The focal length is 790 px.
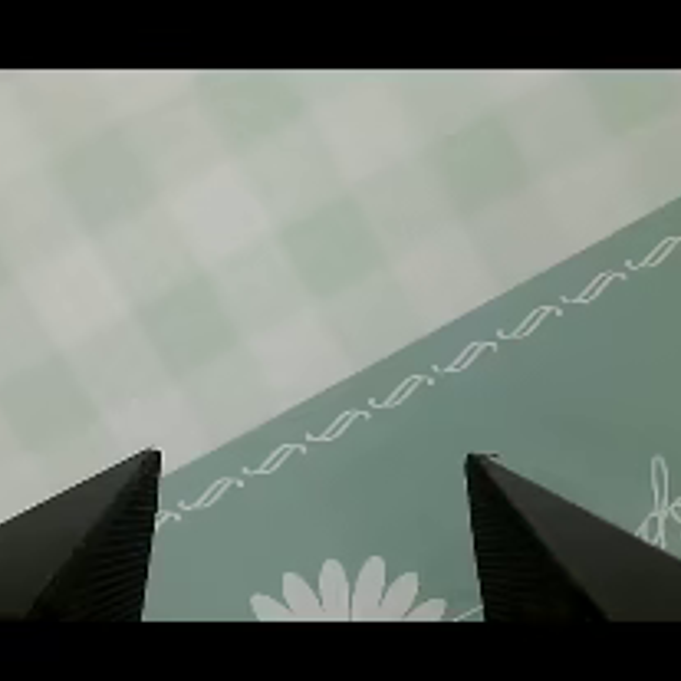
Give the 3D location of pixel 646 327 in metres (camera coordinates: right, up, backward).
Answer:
(0.146, 0.006, -0.380)

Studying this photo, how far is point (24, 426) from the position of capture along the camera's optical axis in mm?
368

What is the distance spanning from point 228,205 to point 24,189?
93 millimetres

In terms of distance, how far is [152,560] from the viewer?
1.236 feet

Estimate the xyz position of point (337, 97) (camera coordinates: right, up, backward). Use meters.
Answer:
(-0.002, 0.111, -0.363)

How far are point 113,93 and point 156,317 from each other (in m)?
0.10

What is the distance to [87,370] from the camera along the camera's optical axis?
1.204 ft

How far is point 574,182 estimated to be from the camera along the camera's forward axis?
37.3cm

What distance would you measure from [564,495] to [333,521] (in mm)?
113

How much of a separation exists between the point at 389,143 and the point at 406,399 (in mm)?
120

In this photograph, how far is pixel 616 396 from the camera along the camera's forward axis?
38.2cm

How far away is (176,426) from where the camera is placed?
372mm

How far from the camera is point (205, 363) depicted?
37.0cm

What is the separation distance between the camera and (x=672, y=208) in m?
0.38

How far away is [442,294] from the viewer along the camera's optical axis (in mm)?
373

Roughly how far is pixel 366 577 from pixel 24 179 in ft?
0.81

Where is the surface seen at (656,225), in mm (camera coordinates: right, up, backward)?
(149, 54, -377)

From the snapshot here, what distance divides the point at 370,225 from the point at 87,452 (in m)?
0.17
